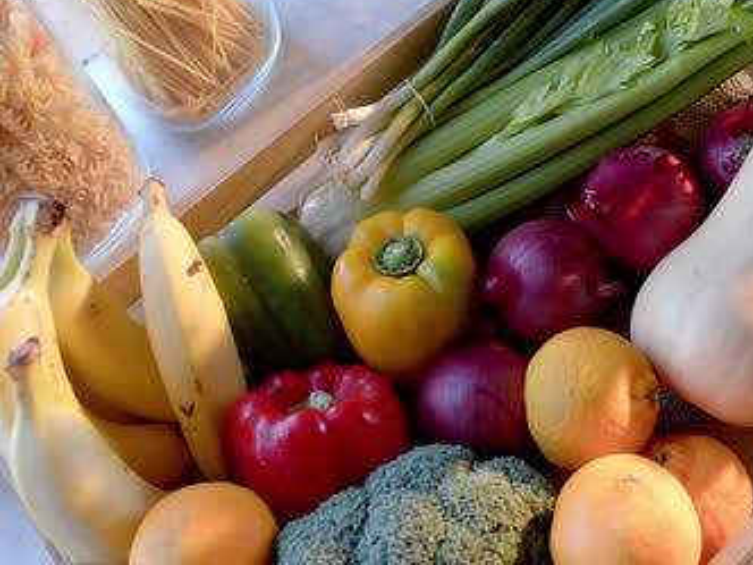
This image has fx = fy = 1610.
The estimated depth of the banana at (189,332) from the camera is 811 millimetres.
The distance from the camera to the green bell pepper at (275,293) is 884 millimetres.
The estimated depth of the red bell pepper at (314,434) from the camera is 820 millimetres.
